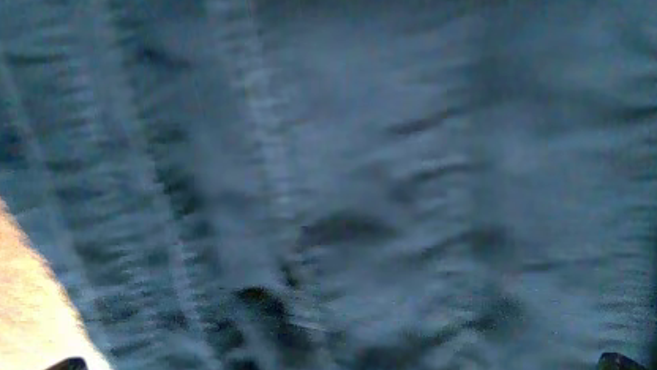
Pixel (311, 3) from pixel (574, 43), distance?
[A] 35 millimeters
[B] 66 millimeters
B
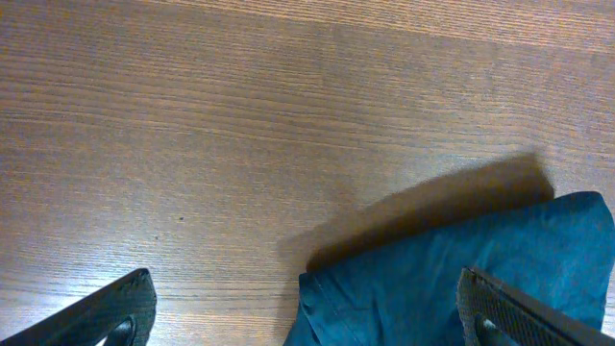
Pixel (61, 223) from pixel (192, 84), distance?
[A] 175 millimeters
[B] 93 millimeters
[C] 621 millimeters
[D] 330 millimeters
A
